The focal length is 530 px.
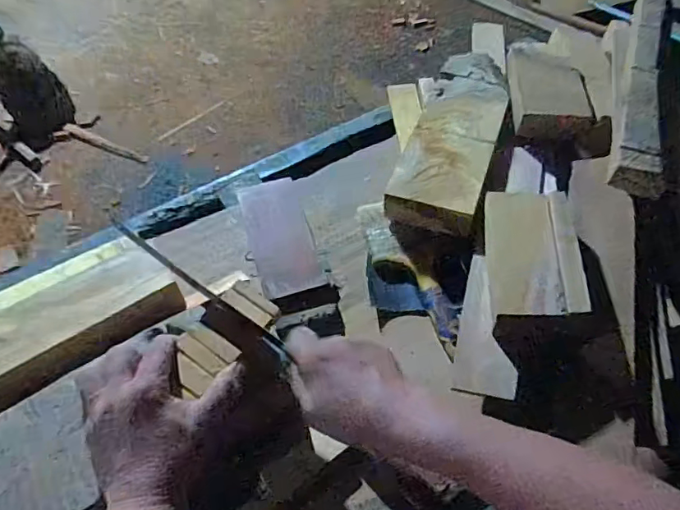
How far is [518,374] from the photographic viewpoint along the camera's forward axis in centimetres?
47.0

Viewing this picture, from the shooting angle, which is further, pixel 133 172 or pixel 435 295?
pixel 133 172

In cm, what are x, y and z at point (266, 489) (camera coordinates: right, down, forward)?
(-6.2, 20.0, 46.2)

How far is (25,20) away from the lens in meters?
2.332

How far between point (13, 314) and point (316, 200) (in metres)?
0.339

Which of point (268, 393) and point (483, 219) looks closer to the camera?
point (268, 393)

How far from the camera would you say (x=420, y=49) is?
2049mm

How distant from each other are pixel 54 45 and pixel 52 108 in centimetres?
62.7

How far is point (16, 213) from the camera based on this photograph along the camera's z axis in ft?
5.272

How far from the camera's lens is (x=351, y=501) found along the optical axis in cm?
45.7

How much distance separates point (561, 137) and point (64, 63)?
216.9 centimetres

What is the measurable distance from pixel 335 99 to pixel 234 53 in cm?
49.1

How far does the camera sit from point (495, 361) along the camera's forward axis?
0.480 meters

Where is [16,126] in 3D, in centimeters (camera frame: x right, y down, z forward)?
(-103.4, -41.4, 176.4)

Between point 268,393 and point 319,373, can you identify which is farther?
point 268,393

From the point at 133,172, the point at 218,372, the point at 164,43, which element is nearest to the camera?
the point at 218,372

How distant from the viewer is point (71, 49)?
219.6cm

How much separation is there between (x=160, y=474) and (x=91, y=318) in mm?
221

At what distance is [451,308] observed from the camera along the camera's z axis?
545mm

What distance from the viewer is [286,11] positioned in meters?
2.251

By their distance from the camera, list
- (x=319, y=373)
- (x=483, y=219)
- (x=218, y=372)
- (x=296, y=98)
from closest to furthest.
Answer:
1. (x=319, y=373)
2. (x=218, y=372)
3. (x=483, y=219)
4. (x=296, y=98)

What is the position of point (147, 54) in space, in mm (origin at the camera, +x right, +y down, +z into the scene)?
(-760, -798, 2131)

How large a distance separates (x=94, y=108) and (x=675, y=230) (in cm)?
203.9
